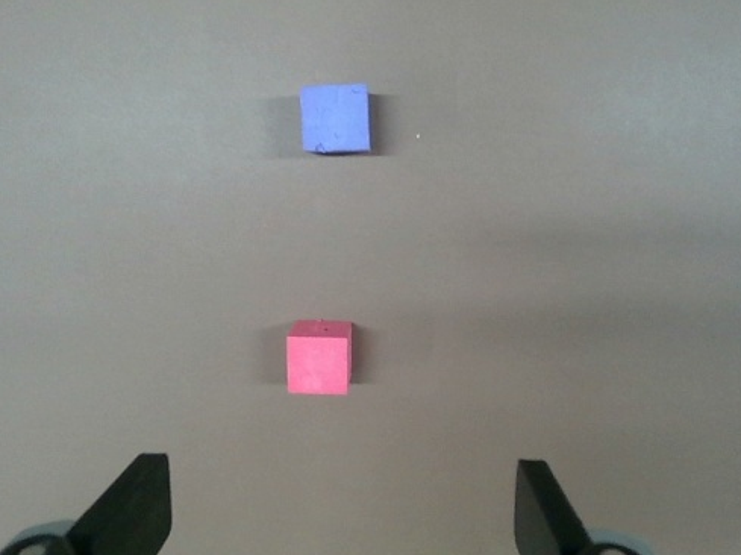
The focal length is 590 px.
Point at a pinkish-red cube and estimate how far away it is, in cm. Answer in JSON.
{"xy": [320, 343], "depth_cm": 57.9}
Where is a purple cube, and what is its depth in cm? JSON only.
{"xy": [334, 108], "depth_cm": 54.0}
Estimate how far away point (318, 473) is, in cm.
66.7
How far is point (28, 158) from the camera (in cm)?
61.0
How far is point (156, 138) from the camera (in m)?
0.60
